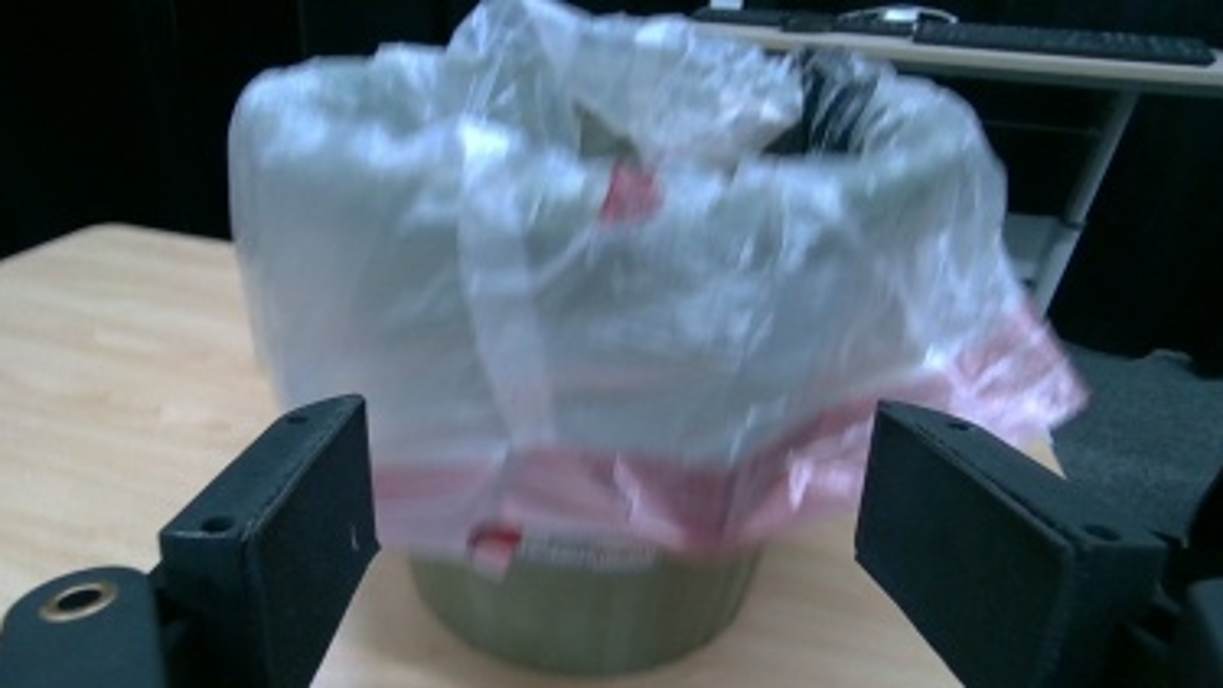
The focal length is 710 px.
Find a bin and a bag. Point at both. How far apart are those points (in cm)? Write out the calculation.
Bin: at (591, 608), depth: about 25.2 cm
Bag: at (598, 311), depth: about 15.8 cm
Offset across the image: about 9.5 cm
Depth offset = 25.2 - 15.8 = 9.4 cm
Total distance = sqrt(offset across the image^2 + depth offset^2) = sqrt(9.5^2 + 9.4^2) = 13.4 cm
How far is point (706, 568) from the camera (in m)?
0.251
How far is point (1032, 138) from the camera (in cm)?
153.2
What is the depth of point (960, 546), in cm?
7.8
